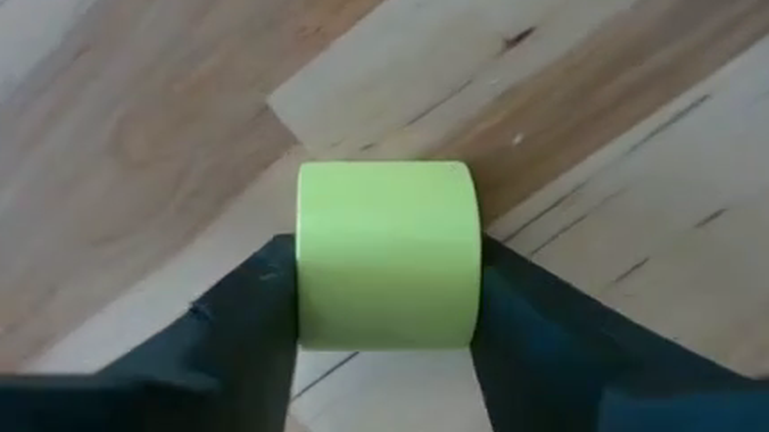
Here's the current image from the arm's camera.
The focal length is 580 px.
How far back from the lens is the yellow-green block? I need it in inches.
3.5
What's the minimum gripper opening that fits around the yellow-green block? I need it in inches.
1.1
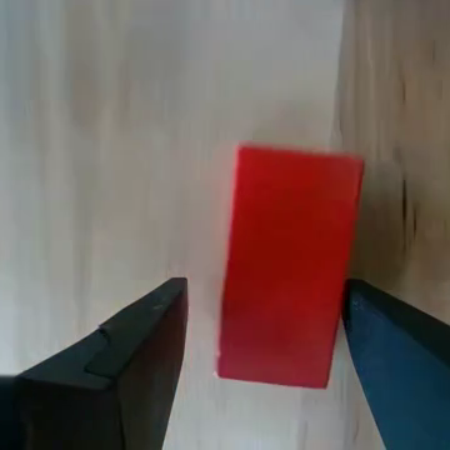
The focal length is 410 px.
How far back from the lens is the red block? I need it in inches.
3.7
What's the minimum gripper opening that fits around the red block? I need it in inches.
1.1
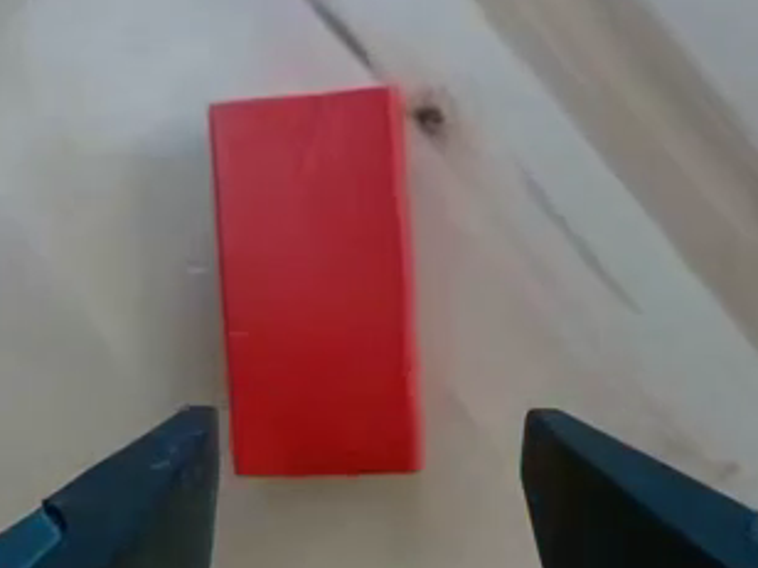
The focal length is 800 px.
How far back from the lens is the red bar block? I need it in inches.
4.9
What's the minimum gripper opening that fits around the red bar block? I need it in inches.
1.2
